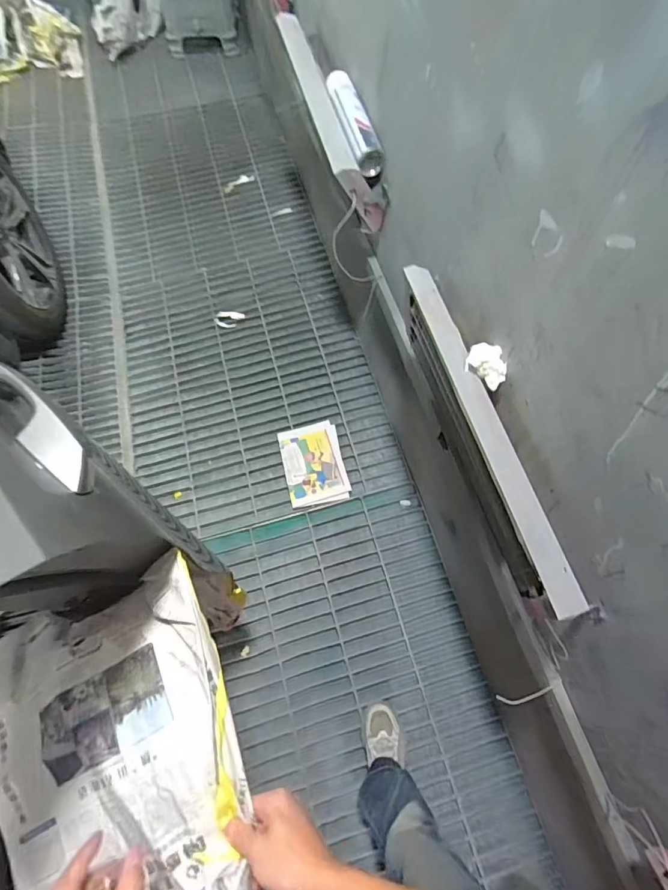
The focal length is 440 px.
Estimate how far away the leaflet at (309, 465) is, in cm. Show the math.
Opposite edges: (301, 427), (323, 504)
Physical size ≈ 27.0 cm
Apparent size = √((323 − 301)² + (504 − 427)²) = 80 px
Distance from the camera = focal length × physical size / apparent size = 440 × 27.0 / 80 = 148.5 cm
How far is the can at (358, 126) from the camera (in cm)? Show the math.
Opposite edges: (335, 70), (379, 180)
Physical size ≈ 28.0 cm
Apparent size = √((379 − 335)² + (180 − 70)²) = 118 px
Distance from the camera = focal length × physical size / apparent size = 440 × 28.0 / 118 = 104.4 cm
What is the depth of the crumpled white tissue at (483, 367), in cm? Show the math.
Opposite edges: (491, 344), (491, 392)
Physical size ≈ 7.8 cm
Apparent size = 392 − 344 = 48 px
Distance from the camera = focal length × physical size / apparent size = 440 × 7.8 / 48 = 71.5 cm
